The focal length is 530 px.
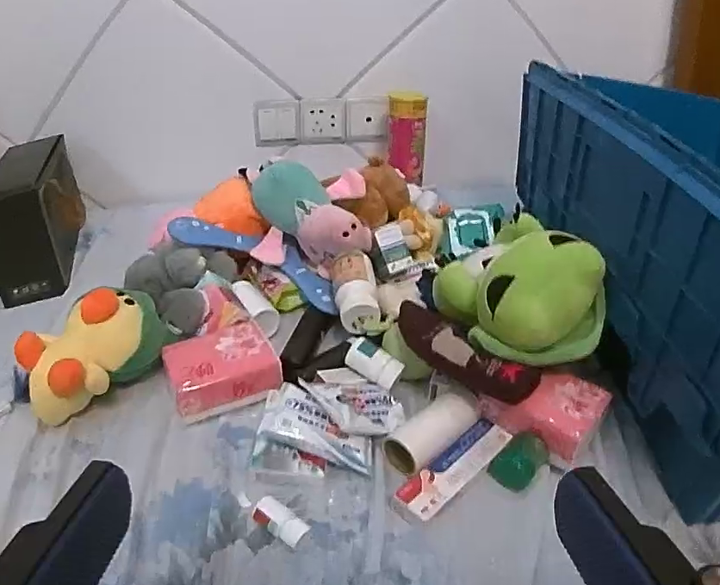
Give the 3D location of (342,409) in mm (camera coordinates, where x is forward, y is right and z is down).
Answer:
(476, -16, 107)

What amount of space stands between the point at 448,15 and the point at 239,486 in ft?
2.746

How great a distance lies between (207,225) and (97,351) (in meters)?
0.243

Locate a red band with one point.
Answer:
[278,514]

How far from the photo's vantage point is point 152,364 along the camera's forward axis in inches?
23.34

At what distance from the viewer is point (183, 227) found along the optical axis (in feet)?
2.146

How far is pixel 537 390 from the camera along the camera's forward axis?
1.595ft

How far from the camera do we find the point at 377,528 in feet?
1.407

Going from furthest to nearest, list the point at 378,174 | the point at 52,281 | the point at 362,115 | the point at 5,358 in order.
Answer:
the point at 362,115 → the point at 378,174 → the point at 52,281 → the point at 5,358

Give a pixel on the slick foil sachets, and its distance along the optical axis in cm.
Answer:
[330,424], 48.2 cm

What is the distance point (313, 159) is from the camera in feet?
3.232

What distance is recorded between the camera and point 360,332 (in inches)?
23.52

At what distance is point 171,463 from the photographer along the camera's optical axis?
0.478 metres

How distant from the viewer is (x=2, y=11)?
71.6 centimetres

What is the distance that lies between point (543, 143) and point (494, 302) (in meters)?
0.278

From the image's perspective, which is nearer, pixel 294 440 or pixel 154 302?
pixel 294 440

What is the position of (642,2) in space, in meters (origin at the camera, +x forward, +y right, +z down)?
(0.854, 0.582, -0.599)

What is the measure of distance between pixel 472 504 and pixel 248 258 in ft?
1.401

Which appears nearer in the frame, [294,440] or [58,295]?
[294,440]

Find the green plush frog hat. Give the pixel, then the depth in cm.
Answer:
[521, 295], 46.4 cm
